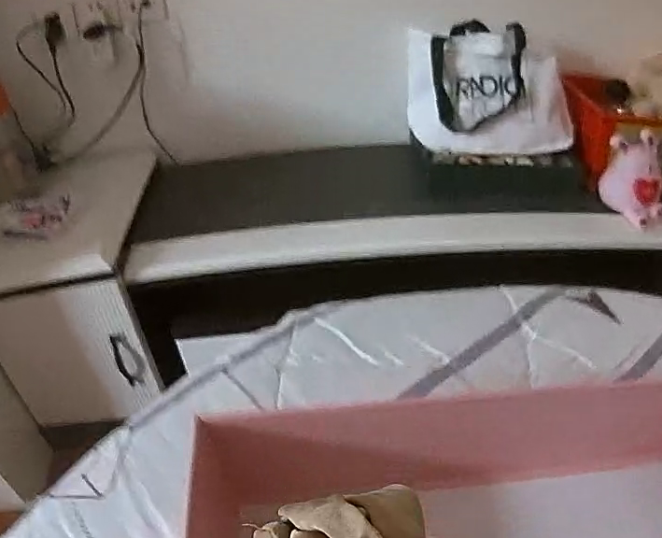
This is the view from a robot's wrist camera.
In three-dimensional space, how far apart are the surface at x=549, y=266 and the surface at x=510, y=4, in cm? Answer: 49.1 centimeters.
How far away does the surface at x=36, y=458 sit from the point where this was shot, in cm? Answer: 102.8 centimeters.
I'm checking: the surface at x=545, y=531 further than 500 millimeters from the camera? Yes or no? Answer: No.
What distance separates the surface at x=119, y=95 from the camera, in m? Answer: 1.000 meters.
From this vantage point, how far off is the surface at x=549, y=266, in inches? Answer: 37.1 inches.
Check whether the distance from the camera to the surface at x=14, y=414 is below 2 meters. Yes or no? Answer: Yes.
